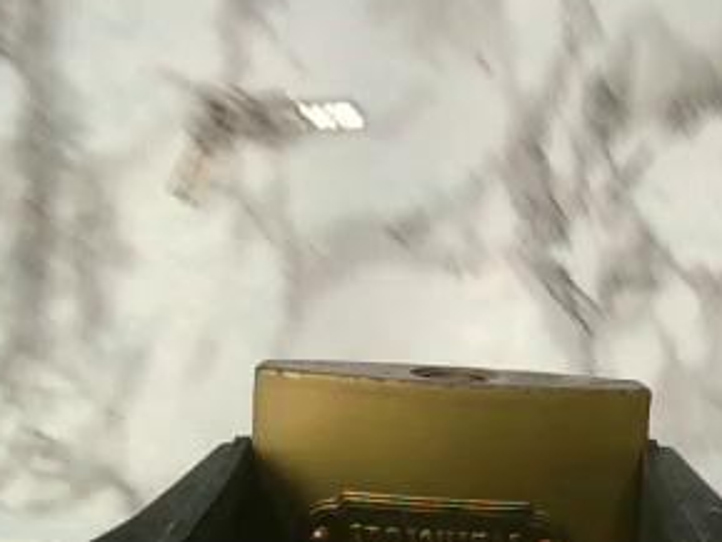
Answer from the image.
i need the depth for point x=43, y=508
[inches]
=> around 11.9 inches
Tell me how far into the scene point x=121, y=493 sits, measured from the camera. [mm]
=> around 300 millimeters
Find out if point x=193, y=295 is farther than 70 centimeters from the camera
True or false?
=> false
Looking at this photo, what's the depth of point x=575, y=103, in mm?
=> around 328 millimeters
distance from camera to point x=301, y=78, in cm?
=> around 36.2 centimeters
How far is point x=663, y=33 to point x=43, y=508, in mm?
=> around 253 millimeters
